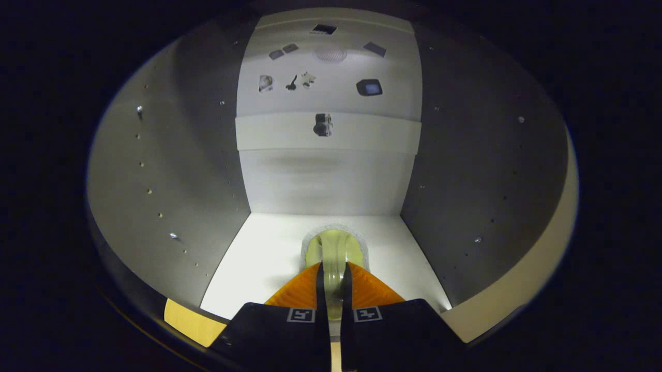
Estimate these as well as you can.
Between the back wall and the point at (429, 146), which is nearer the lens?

The point at (429, 146)

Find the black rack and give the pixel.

I can't answer that: there isn't a black rack in the photo.

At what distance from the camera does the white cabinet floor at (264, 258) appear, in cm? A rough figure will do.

~22 centimetres

